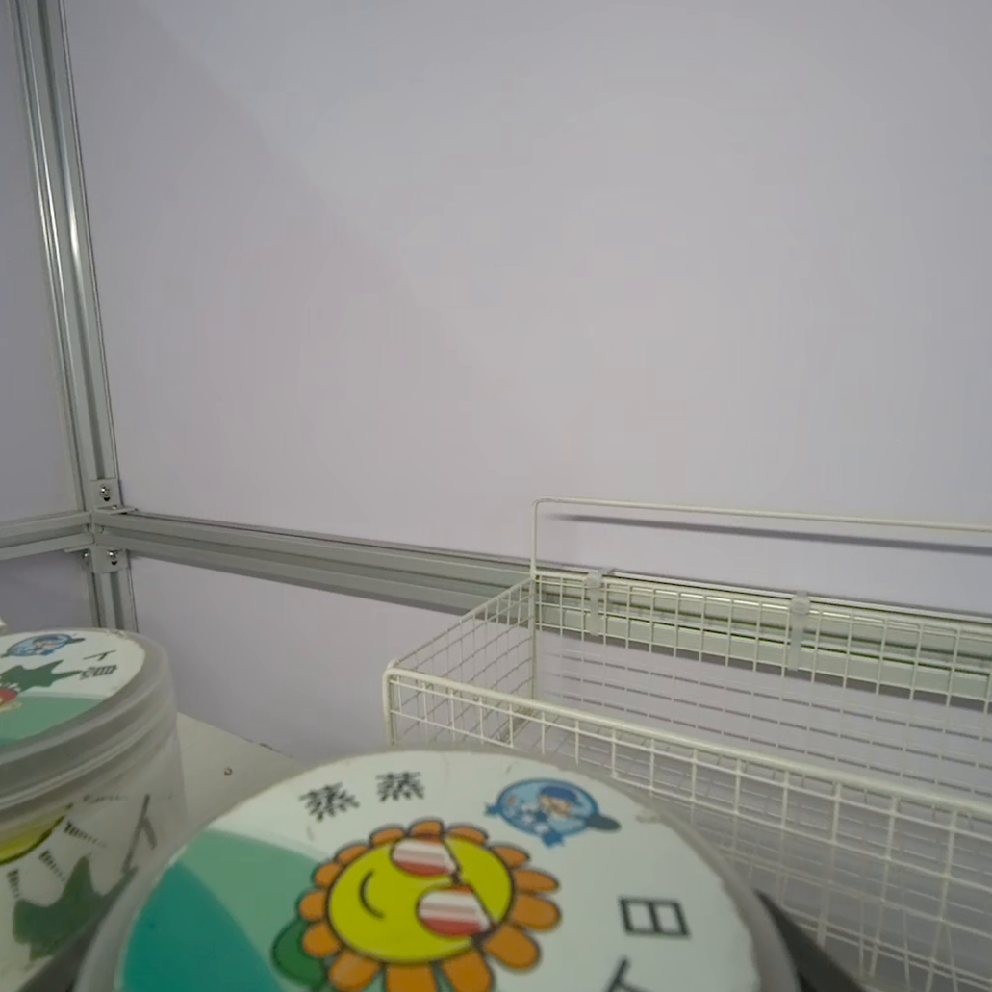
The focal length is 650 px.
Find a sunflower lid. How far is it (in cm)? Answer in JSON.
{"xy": [436, 952], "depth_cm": 6.5}
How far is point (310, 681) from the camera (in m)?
0.56
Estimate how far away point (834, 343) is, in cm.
30.3
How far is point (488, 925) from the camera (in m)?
0.07
